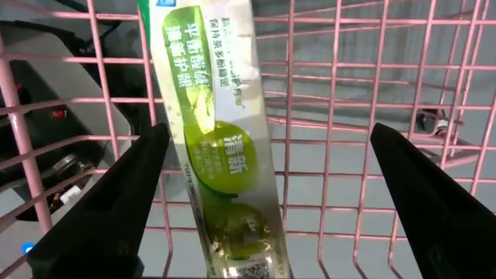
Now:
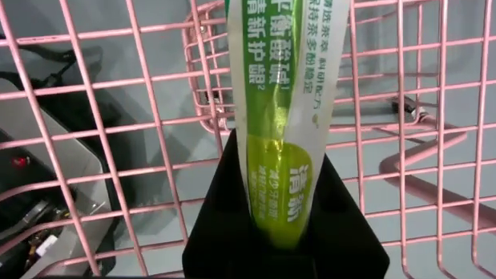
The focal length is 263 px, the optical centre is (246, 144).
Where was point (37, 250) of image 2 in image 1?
[60, 197]
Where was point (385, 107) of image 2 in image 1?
[404, 113]
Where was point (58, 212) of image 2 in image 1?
[81, 166]
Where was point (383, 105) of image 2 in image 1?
[403, 111]
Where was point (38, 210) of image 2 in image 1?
[67, 161]
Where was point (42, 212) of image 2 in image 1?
[69, 163]
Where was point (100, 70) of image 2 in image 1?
[135, 39]
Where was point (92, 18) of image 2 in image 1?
out of view
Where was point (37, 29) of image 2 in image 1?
out of view
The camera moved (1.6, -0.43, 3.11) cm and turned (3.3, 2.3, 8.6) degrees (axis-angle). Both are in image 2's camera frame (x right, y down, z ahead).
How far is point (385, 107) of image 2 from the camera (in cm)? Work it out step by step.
Same point in image 1: (404, 113)
Lens distortion: small
Corrected for the turn = (404, 113) rotated by (-3.3, -2.3, -8.6) degrees = (384, 107)
Shift in x = 384 - 385 = -1 px, too small to triangulate
Estimated depth ~ 67.3 cm
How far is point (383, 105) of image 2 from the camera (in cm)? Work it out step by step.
Same point in image 1: (403, 111)
Lens distortion: small
Corrected for the turn = (403, 111) rotated by (-3.3, -2.3, -8.6) degrees = (383, 105)
Shift in x = 383 - 383 = 0 px, too small to triangulate
Estimated depth ~ 67.5 cm
